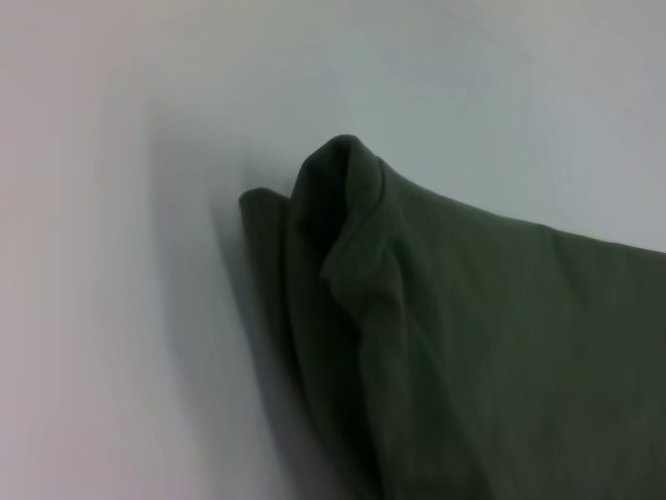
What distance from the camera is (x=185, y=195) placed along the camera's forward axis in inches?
8.25

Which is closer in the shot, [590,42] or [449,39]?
[449,39]

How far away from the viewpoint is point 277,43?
278 millimetres

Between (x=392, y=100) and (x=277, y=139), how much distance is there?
0.090m

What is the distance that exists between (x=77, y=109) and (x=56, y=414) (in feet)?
0.310

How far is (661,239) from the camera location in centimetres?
45.5

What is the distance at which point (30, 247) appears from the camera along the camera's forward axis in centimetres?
17.0

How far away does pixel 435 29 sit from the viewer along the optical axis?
0.381 meters

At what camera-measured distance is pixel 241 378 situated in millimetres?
192

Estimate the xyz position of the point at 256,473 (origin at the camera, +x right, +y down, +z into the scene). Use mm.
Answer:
(-20, 62, 181)

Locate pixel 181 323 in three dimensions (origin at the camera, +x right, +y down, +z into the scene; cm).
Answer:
(-4.3, 2.1, 18.7)

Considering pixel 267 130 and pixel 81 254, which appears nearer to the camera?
pixel 81 254

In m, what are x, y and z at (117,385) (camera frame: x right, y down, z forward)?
(-0.055, 0.035, 0.168)

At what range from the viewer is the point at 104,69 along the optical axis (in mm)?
212

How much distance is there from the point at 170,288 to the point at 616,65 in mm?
525

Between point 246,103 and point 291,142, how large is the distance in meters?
0.023

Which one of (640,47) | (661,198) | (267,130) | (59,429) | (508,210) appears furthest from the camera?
(640,47)

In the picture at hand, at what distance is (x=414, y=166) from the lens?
302mm

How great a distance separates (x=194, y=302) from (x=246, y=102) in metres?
0.092

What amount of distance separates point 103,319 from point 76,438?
3.2cm

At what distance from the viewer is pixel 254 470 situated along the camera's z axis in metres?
0.181

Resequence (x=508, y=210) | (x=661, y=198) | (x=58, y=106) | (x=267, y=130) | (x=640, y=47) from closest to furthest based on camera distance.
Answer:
(x=58, y=106) → (x=267, y=130) → (x=508, y=210) → (x=661, y=198) → (x=640, y=47)

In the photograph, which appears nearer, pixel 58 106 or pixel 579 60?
pixel 58 106
